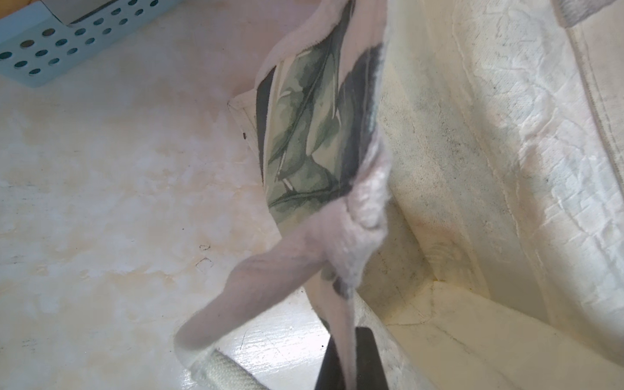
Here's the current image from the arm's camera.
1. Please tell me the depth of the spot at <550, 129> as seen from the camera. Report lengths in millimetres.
158
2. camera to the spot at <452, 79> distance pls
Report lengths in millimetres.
180
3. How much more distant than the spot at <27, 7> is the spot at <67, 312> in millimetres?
76
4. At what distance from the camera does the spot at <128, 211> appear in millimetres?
282
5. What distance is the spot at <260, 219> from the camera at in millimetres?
304
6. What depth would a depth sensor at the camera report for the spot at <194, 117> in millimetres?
293
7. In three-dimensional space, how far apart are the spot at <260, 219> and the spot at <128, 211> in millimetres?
114
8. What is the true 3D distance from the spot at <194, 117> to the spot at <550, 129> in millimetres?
290
